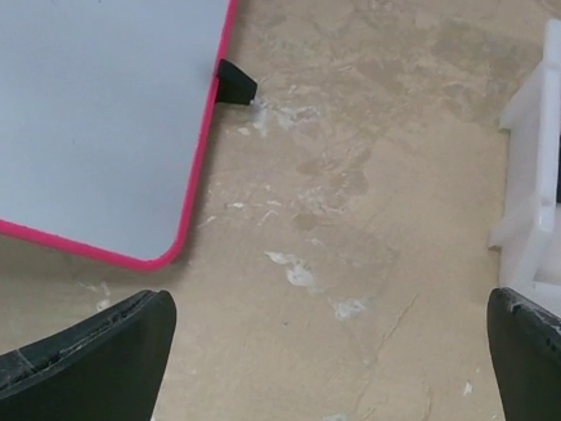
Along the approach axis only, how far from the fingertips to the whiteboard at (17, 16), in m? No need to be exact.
0.16 m.
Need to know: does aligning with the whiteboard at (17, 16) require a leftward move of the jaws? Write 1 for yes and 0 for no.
1
